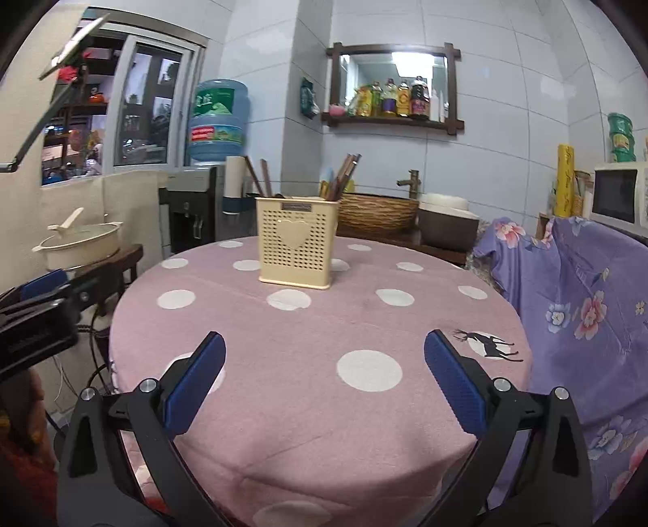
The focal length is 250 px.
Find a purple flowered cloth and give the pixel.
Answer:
(575,304)

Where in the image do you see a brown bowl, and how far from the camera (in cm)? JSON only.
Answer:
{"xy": [448, 225], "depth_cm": 74.8}

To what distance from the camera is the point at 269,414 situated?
182 millimetres

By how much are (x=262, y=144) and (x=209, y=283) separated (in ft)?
2.753

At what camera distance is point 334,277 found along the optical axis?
49.9 cm

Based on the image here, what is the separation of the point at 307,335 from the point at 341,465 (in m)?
0.179

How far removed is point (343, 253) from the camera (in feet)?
2.205

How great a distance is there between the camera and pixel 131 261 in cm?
50.6

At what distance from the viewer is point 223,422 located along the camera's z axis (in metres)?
0.164

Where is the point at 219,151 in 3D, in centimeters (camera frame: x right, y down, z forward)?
(-45.0, -47.5, 92.6)

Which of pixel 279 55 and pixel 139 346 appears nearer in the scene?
pixel 139 346

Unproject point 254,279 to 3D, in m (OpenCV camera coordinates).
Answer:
(-0.133, 0.034, 0.459)

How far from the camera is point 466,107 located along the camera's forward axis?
0.954 meters

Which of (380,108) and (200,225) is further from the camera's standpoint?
(380,108)

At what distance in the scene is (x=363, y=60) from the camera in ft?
3.556

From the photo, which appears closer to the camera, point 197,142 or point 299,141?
point 197,142

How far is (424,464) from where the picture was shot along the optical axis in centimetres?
13.2

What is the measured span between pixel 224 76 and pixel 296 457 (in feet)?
5.086

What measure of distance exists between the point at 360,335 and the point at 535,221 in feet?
4.248

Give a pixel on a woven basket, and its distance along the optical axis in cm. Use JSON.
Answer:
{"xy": [377, 211], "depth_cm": 89.6}
